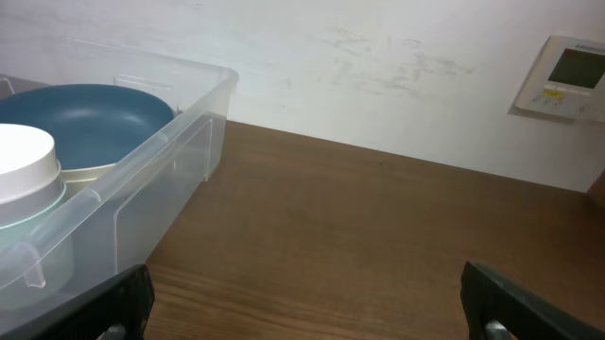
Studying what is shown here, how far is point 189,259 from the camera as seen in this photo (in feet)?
1.009

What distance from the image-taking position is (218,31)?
0.556 meters

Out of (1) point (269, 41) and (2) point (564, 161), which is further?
(2) point (564, 161)

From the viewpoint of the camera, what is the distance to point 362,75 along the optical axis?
56.7 centimetres

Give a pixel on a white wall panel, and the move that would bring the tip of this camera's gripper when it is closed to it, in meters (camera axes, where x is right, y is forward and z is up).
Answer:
[563, 73], offset (0.454, 0.428, 0.200)

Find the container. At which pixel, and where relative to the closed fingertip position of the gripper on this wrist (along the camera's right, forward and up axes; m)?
[179,127], offset (-0.102, 0.166, 0.070)

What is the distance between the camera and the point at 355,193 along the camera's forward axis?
0.473 m

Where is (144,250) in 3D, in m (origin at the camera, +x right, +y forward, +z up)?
(-0.144, 0.282, -0.076)

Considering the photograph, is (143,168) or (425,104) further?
(425,104)

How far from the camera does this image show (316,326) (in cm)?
26.8

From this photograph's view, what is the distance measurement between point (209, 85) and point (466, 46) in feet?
1.431

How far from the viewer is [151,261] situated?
0.297 meters

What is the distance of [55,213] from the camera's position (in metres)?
0.151

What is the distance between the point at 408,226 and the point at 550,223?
26.8 centimetres

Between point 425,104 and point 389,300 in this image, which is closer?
point 389,300

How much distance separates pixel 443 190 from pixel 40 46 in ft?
2.658

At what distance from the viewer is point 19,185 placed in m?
0.189

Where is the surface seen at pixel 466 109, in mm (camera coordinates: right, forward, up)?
(315, 576, 113)

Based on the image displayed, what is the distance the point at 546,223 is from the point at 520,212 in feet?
0.126
